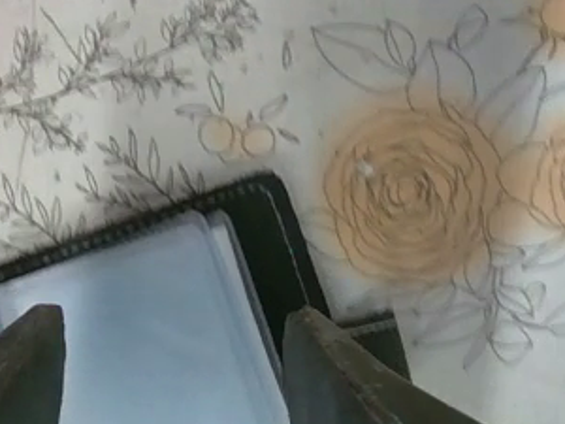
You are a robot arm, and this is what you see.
Estimate the camera's range to the surface at column 204, row 78. (Unit: cm) Leave out the unit.
20.3
What distance separates the surface at column 441, row 57 from the camera in cm? Leave out the unit.
19.7
depth from camera for the surface at column 445, row 181
(Unit: cm) Leave out the unit.
19.8
